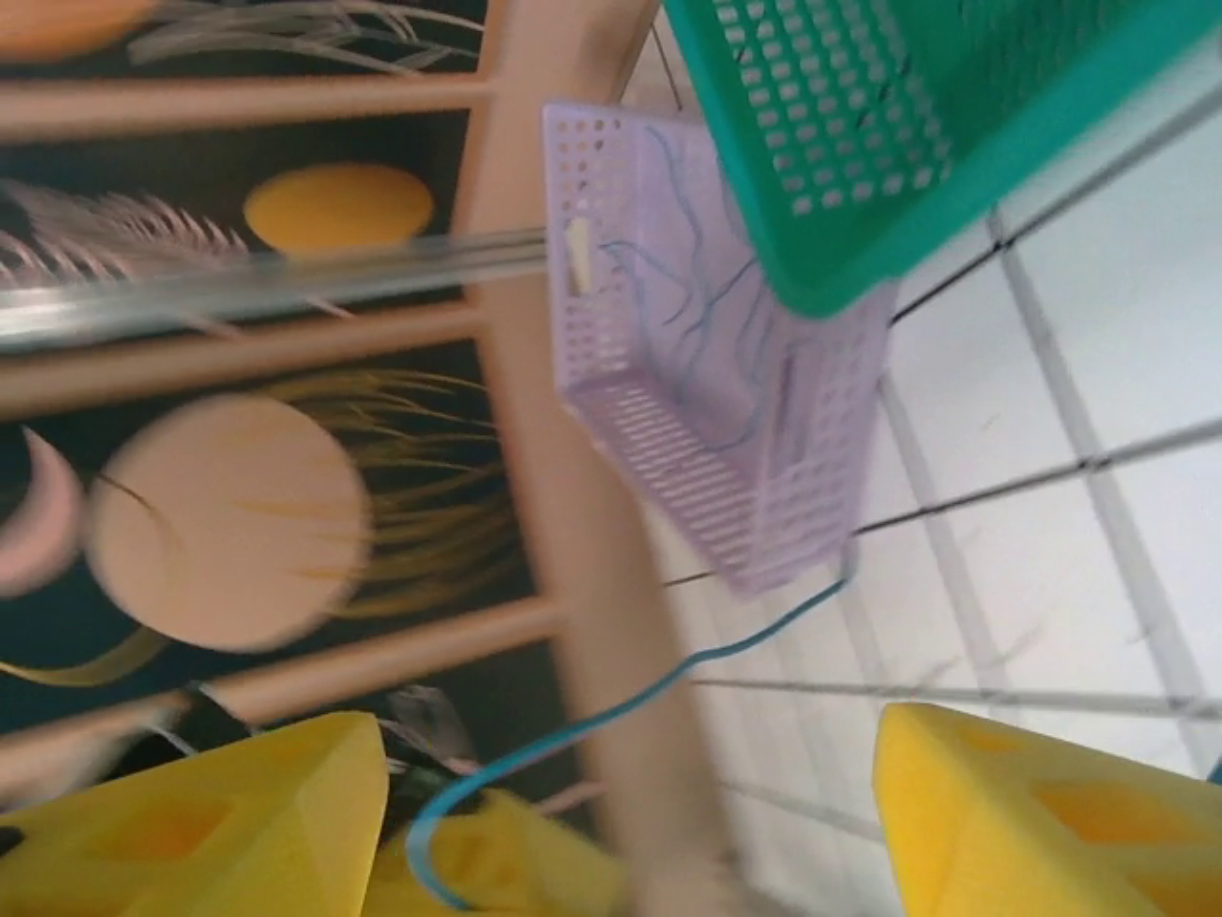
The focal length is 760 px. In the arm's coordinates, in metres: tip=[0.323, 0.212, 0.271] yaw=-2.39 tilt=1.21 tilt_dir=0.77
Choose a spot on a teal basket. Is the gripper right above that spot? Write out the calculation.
Teal basket: at (871, 123)
Going straight down, the gripper lands: right of the picture
Gap right in the picture ≈ -0.226 m
Gap up in the picture ≈ 0.054 m
Picture right, in the arm's axes = (cos(yaw), sin(yaw)) = (cos(-2.39), sin(-2.39)) = (-0.731, -0.683)
Picture up, in the arm's axes = (-sin(yaw), cos(yaw)) = (0.683, -0.731)
Move = gap right × picture right + gap up × picture up = -0.226 × (-0.731, -0.683) + 0.054 × (0.683, -0.731) = (0.202, 0.115) m
Target = tip + move = (0.323, 0.212) + (0.202, 0.115) = (0.525, 0.327) m
Distance to move = √(0.202² + 0.115²) = 0.232 m
Lined up (within 0.02 m)? 0.232 ≥ 0.02, so no
